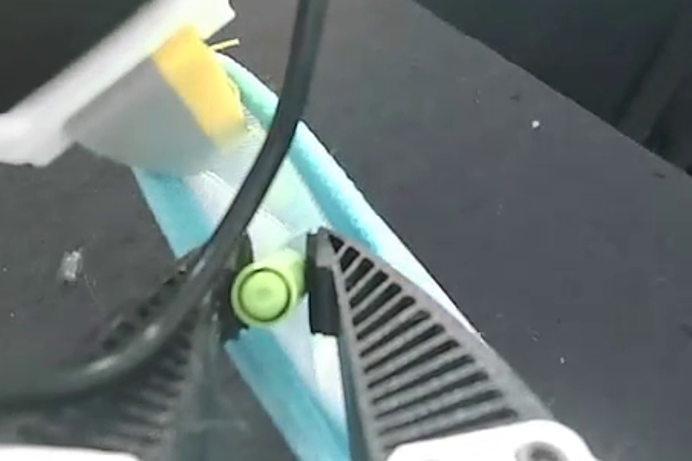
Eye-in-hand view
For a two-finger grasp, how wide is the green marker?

14 millimeters.

